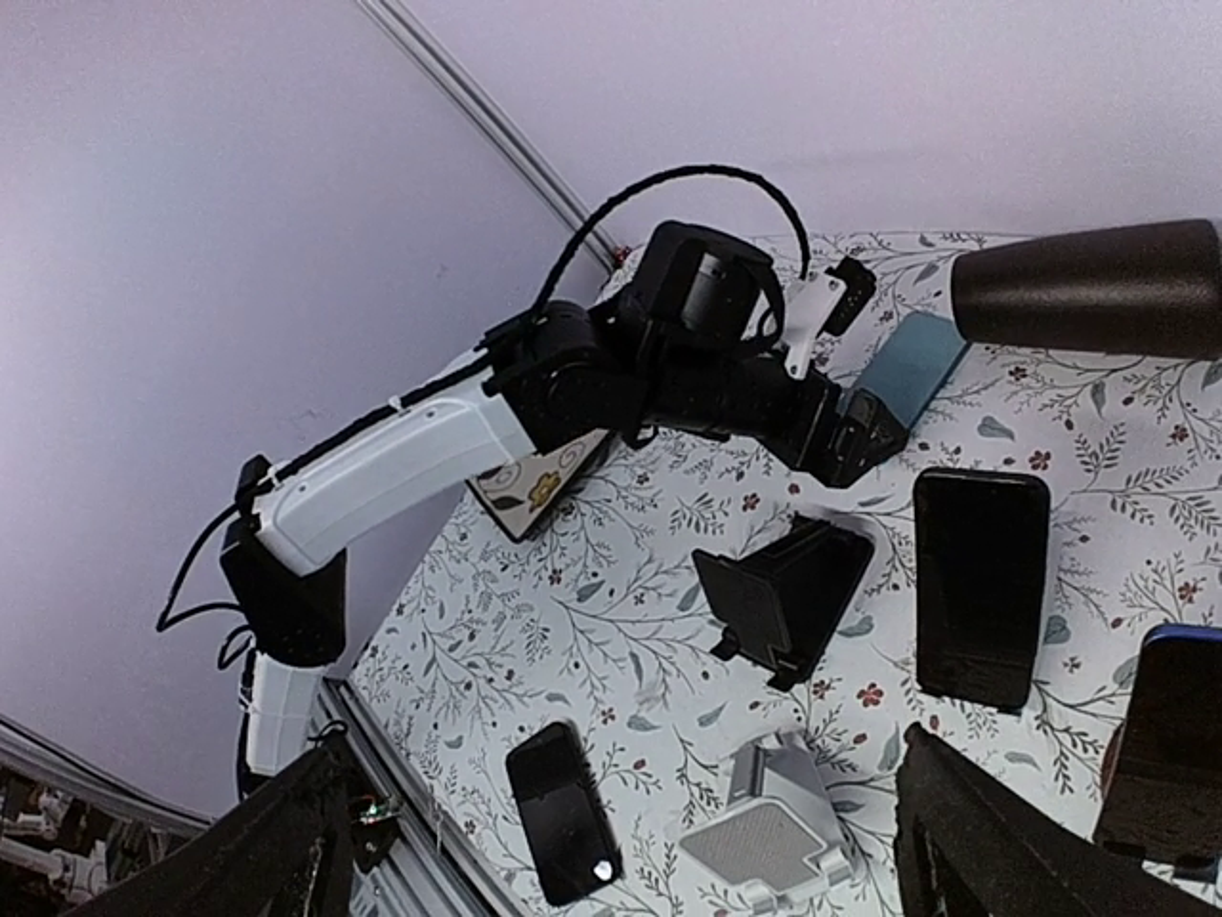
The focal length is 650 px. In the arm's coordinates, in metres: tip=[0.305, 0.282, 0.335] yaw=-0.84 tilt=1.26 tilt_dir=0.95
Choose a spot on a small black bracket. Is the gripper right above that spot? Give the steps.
Small black bracket: pixel (778, 600)
Going straight down, the gripper lands at: (950, 859)
Offset right in the picture ~ -0.052 m
Offset up in the picture ~ 0.162 m
Picture right, in the arm's axes = (cos(yaw), sin(yaw)) = (cos(-0.84), sin(-0.84)) = (0.667, -0.745)
Picture up, in the arm's axes = (-sin(yaw), cos(yaw)) = (0.745, 0.667)
Move = offset right * picture right + offset up * picture up = -0.052 * (0.667, -0.745) + 0.162 * (0.745, 0.667) = (0.086, 0.147) m
New position = tip + move = (0.305, 0.282) + (0.086, 0.147) = (0.391, 0.429) m
Length of the move = sqrt(0.086**2 + 0.147**2) = 0.170 m
Lined up (within 0.02 m)? 0.170 >= 0.02, so no
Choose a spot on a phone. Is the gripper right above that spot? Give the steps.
Phone: pixel (575, 851)
Going straight down, the gripper lands at: (950, 859)
Offset right in the picture ~ -0.265 m
Offset up in the picture ~ 0.050 m
Picture right, in the arm's axes = (cos(yaw), sin(yaw)) = (cos(-0.84), sin(-0.84)) = (0.667, -0.745)
Picture up, in the arm's axes = (-sin(yaw), cos(yaw)) = (0.745, 0.667)
Move = offset right * picture right + offset up * picture up = -0.265 * (0.667, -0.745) + 0.050 * (0.745, 0.667) = (-0.140, 0.231) m
New position = tip + move = (0.305, 0.282) + (-0.140, 0.231) = (0.165, 0.513) m
Length of the move = sqrt((-0.140)**2 + 0.231**2) = 0.270 m
Lined up (within 0.02 m)? 0.270 >= 0.02, so no
